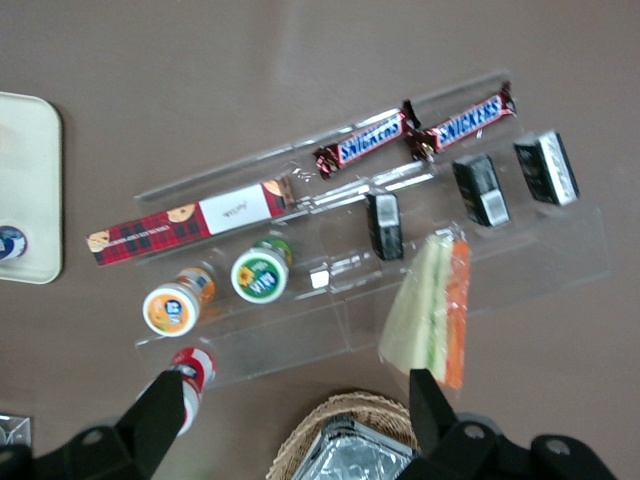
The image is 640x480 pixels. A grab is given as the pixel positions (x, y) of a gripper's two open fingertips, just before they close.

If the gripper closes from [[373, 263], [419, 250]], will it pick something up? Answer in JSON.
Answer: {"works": false, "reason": "blocked"}

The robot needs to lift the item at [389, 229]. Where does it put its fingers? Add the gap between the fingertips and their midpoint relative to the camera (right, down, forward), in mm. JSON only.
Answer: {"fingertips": [[360, 241], [405, 202]], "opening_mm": 66, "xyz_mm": [65, -21, 432]}

